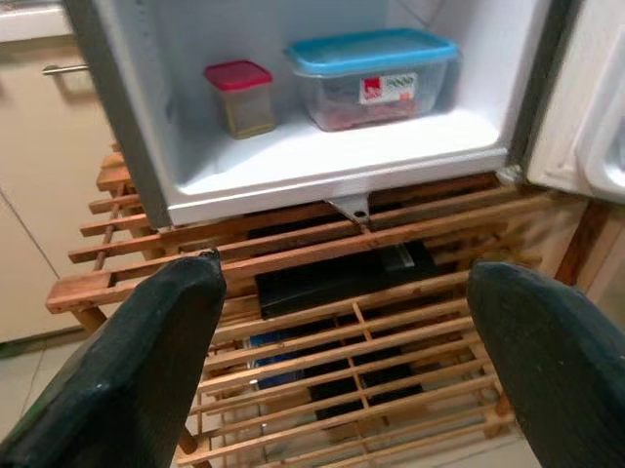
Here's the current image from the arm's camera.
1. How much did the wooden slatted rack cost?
I can't tell what the rack cost from the photo.
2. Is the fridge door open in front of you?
Yes, the fridge is open and you can see inside it.
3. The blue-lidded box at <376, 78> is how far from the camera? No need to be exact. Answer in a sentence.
From the lens, the blue-lidded box at <376, 78> is about 440 mm away.
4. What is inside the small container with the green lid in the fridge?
The small container's lid is red, not green, and I can't tell for sure what the yellowish contents are.
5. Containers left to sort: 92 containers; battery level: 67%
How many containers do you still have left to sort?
92 containers
